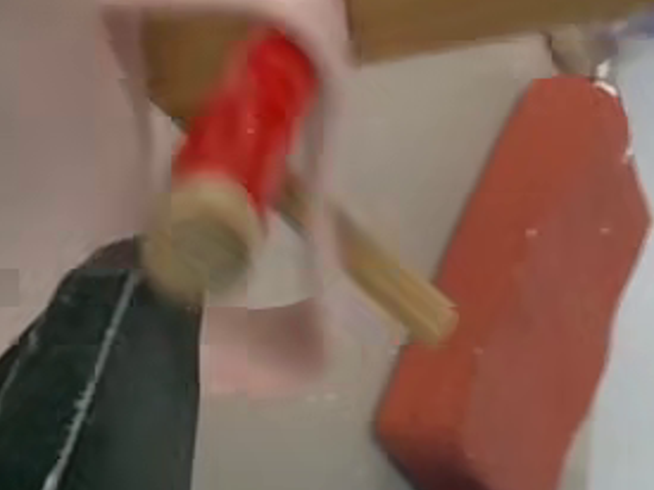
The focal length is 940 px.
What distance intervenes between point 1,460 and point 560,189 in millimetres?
424

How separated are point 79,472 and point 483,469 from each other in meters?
0.368

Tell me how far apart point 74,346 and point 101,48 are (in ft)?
0.179

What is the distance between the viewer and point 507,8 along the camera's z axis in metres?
0.115

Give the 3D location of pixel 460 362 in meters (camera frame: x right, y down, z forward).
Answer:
(0.059, 0.051, 0.415)

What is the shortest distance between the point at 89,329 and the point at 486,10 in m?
0.068

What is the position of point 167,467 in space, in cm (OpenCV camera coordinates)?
(-1.3, 1.9, 8.2)

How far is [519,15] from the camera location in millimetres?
115

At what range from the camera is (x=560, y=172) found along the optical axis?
469mm

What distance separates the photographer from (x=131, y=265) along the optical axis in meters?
0.081

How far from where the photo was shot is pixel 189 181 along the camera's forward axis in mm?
81

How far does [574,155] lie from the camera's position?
47.3 cm

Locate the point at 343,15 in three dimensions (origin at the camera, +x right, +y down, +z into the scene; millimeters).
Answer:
(2, -30, 122)

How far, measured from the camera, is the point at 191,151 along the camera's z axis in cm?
8.8

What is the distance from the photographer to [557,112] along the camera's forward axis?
49.9 cm

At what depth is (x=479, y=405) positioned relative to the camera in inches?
16.28
